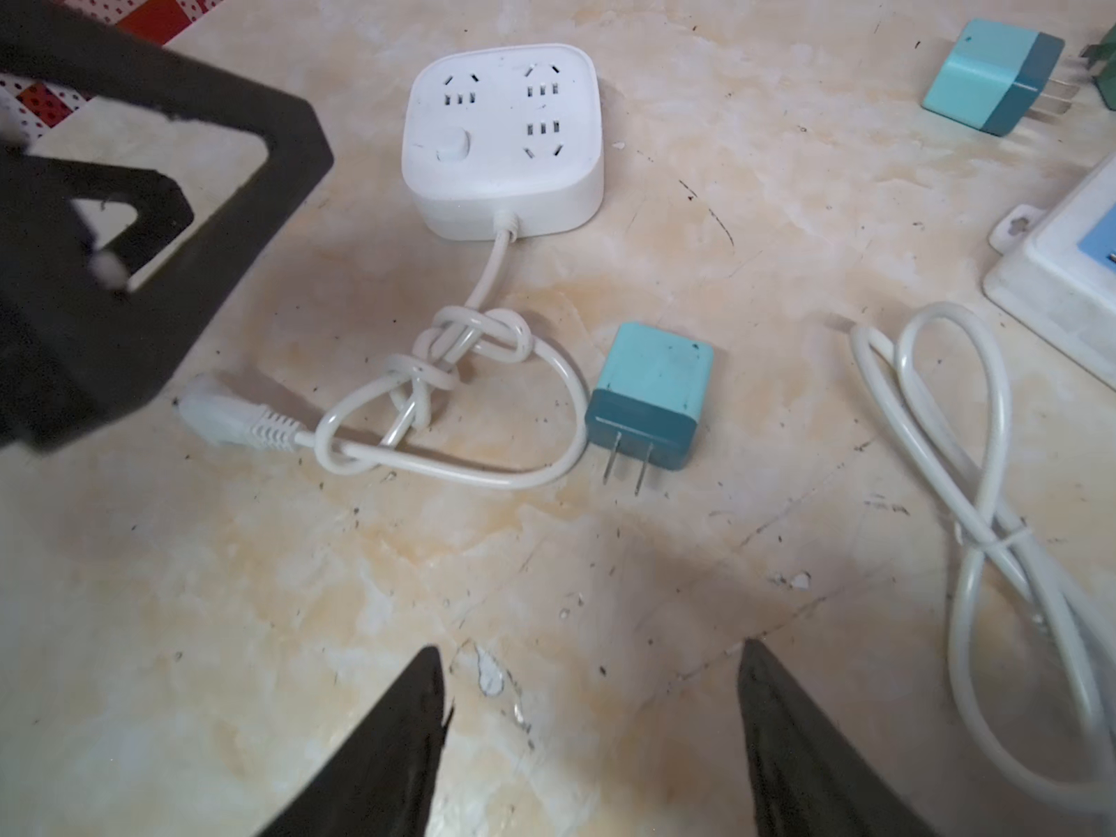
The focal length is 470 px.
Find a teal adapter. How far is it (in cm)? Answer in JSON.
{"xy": [993, 74], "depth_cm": 22.5}
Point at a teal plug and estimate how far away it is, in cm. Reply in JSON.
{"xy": [644, 408], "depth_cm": 17.3}
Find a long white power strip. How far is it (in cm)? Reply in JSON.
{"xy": [1101, 277], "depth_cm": 17.6}
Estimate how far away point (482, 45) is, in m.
0.30
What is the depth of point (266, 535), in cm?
19.4
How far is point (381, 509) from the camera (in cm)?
19.4
